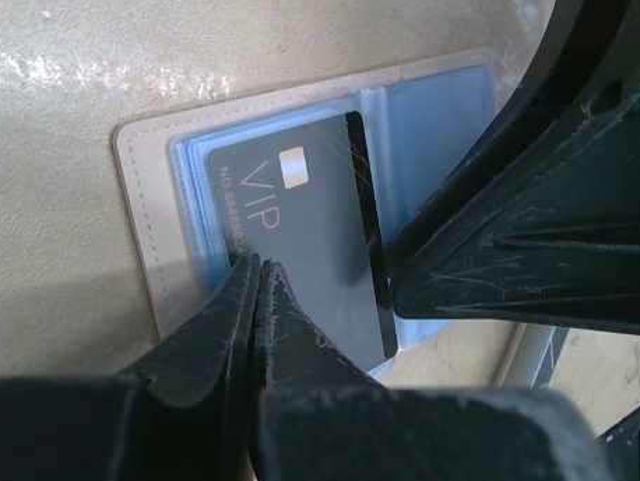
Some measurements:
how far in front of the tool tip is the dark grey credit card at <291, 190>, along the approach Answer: 1.0 inches.
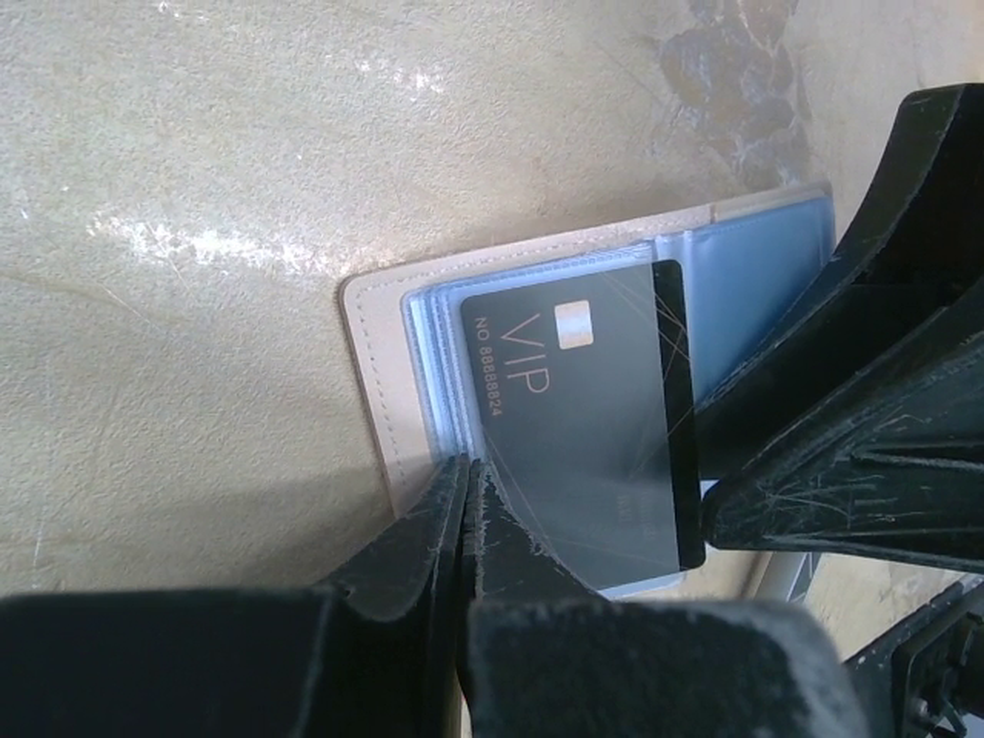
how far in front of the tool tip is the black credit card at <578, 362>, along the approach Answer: 0.7 inches.
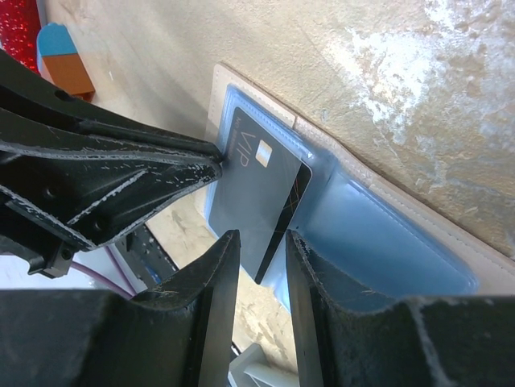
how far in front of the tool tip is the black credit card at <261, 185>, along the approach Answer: 0.9 inches.
